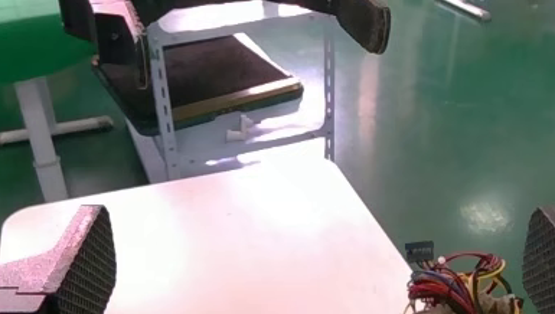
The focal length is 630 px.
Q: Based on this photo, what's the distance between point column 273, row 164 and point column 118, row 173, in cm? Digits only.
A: 131.3
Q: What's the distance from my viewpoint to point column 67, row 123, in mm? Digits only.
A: 2562
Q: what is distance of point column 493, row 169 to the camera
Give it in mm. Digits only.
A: 2356
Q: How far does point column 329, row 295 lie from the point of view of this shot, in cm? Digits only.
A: 86.5
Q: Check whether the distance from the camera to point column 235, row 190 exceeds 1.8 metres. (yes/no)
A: no
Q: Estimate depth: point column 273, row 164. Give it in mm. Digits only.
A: 1160
